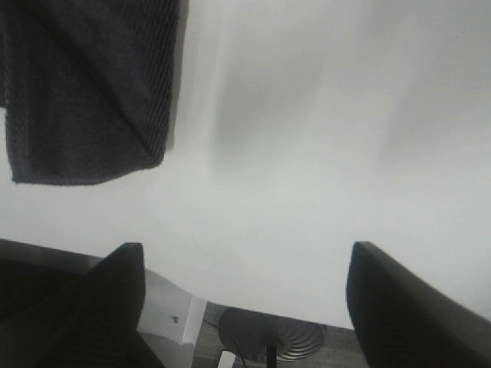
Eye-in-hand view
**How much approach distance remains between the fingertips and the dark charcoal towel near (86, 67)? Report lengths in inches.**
~2.3in.

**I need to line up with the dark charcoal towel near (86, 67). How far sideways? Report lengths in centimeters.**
6.2cm left.

